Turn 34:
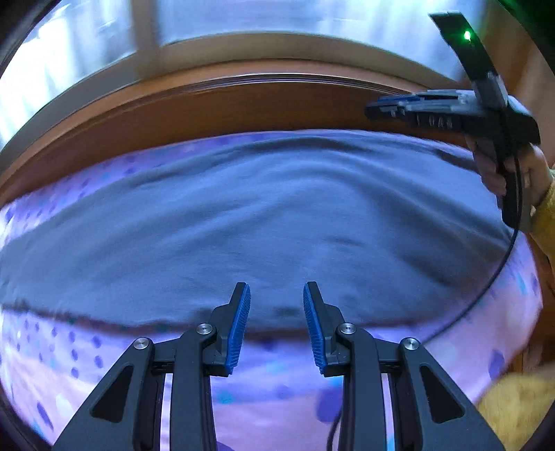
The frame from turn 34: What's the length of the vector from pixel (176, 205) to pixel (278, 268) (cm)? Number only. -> 11.7
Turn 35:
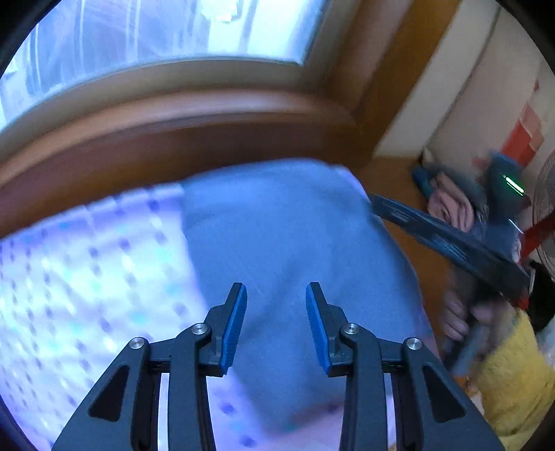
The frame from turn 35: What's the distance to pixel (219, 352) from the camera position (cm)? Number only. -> 6.6
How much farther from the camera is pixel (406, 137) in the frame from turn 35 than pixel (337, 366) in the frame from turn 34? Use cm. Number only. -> 33.5
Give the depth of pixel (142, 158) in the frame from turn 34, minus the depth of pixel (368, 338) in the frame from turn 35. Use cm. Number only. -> 16.1
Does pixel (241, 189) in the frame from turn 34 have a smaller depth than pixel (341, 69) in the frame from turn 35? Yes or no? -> Yes.
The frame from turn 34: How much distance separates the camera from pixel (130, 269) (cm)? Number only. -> 16.9
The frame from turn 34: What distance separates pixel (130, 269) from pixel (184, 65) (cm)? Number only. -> 29.5
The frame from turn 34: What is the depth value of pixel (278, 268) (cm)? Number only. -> 16.5
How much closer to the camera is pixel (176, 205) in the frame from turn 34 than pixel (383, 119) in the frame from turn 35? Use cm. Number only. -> 9.0
